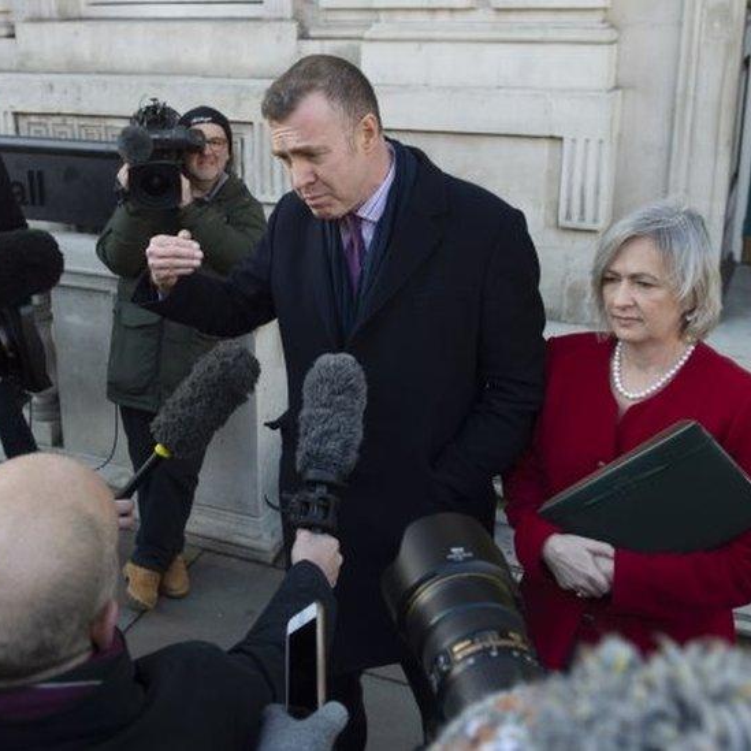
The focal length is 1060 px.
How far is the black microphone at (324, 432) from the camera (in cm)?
197.5
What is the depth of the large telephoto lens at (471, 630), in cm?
154.6
